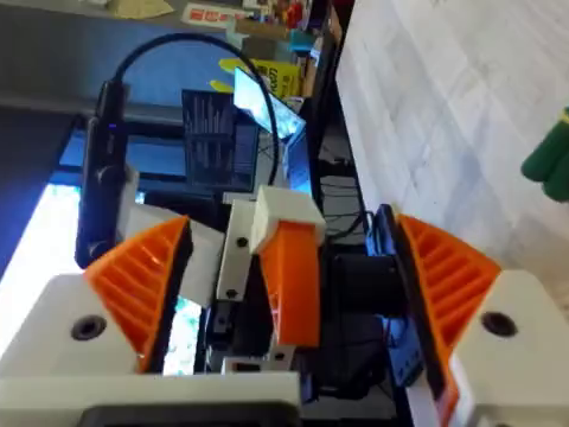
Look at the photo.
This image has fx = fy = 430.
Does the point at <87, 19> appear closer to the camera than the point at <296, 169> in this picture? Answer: no
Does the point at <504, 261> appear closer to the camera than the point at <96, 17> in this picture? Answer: yes
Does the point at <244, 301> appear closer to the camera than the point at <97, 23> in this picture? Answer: yes
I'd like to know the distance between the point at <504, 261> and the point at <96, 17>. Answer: 10.4ft
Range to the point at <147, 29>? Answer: 9.4ft
